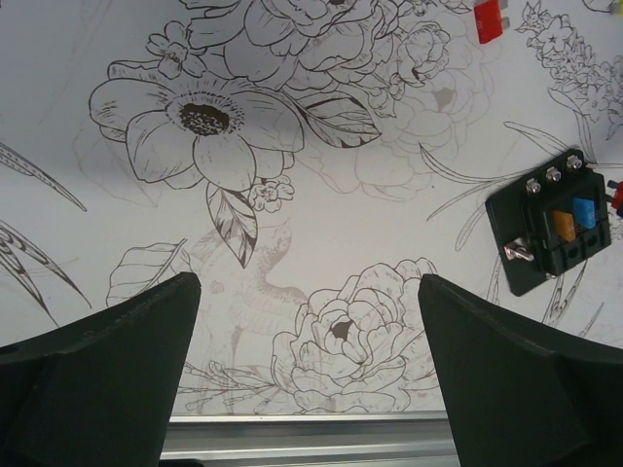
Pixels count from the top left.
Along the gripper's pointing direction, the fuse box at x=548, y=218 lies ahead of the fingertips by 0.079 m.
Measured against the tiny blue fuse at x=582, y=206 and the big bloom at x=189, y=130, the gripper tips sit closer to the big bloom.
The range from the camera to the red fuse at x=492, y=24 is 0.201 m.
